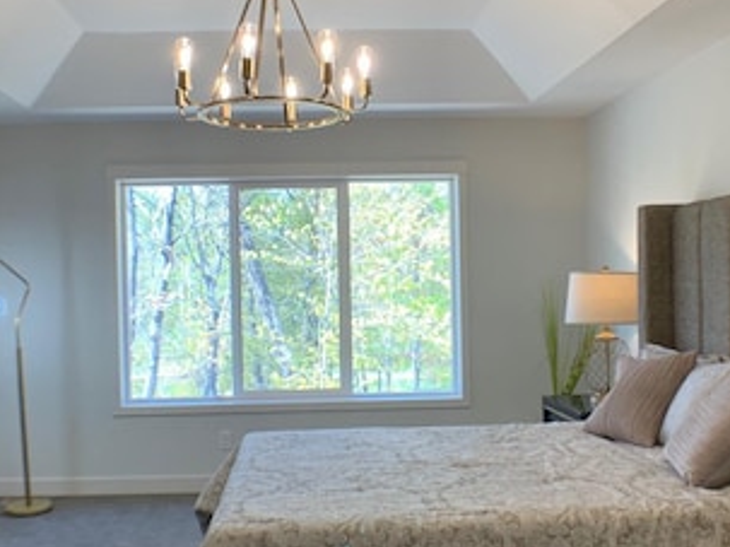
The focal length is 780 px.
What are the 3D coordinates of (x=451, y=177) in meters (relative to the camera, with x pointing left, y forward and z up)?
(-0.56, 5.10, 0.62)

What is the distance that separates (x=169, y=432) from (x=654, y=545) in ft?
11.2

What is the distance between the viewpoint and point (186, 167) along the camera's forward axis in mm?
4934

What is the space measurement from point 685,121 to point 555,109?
1146 millimetres

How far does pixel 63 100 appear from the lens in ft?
14.7

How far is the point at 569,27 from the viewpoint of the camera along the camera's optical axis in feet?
12.1

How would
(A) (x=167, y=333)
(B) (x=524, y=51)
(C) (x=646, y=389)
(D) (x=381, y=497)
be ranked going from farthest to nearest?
1. (A) (x=167, y=333)
2. (B) (x=524, y=51)
3. (C) (x=646, y=389)
4. (D) (x=381, y=497)

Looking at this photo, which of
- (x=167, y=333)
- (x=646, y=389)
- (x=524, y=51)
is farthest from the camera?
(x=167, y=333)

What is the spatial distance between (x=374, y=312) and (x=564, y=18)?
7.29ft

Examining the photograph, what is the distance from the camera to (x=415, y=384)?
514 cm

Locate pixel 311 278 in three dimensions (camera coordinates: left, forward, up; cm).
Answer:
(35, 508, -4)

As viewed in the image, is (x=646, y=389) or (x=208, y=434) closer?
(x=646, y=389)

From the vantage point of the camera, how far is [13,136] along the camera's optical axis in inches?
193

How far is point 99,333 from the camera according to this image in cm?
492

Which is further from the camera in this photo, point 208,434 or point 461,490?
point 208,434

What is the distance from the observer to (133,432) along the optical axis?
492cm

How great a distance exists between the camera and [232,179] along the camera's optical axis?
496 centimetres

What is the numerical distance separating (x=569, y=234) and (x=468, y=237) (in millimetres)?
662

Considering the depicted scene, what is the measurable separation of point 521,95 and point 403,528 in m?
3.09

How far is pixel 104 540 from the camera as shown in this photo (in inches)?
159

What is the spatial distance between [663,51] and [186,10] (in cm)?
231

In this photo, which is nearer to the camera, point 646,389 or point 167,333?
point 646,389

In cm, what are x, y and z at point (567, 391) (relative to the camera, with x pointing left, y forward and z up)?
(-122, 477, -72)
